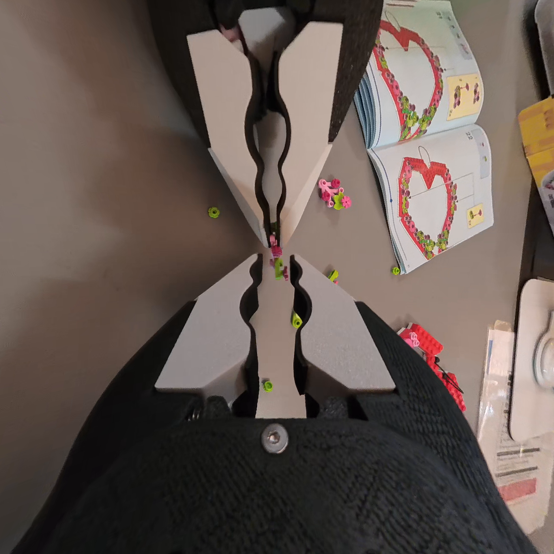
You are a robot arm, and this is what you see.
Camera-to-pixel (64, 132) range?
=> about 133 millimetres
From this vantage point, how far off is pixel (501, 376)?
=> about 308 millimetres
how far away is pixel (463, 243) from the camera in this shot
=> about 273 millimetres
